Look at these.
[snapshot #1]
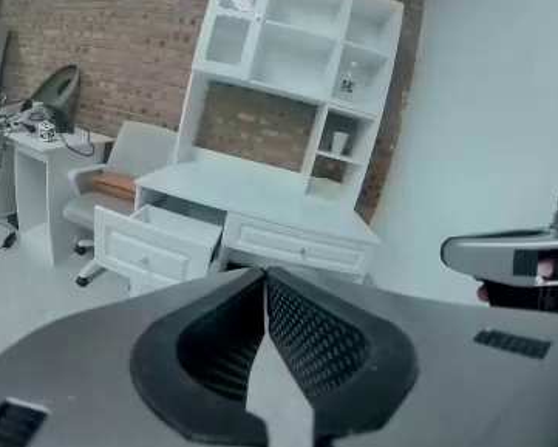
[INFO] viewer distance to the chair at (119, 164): 1.27 metres
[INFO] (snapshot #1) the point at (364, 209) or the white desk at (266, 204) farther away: the point at (364, 209)
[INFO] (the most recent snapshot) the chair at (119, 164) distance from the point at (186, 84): 0.67 metres
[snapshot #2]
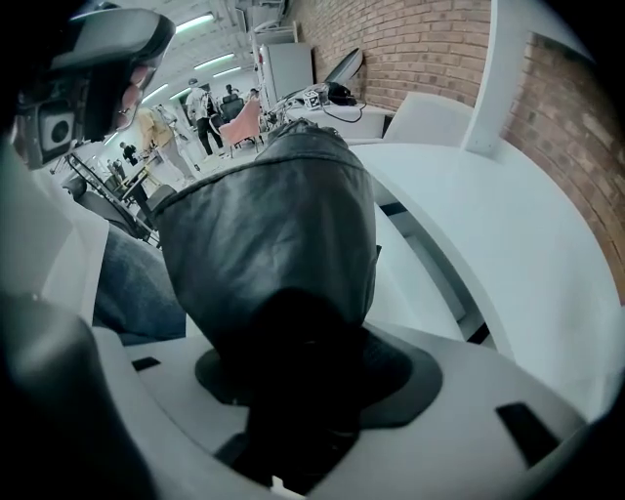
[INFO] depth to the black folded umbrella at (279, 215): 0.06 metres
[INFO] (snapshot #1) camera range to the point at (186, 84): 1.21 metres
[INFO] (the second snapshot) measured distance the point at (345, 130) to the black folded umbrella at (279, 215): 0.87 metres
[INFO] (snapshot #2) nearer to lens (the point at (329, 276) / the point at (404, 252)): the point at (329, 276)
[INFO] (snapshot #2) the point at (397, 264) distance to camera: 0.28 metres
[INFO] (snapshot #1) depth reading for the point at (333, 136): 1.31 metres
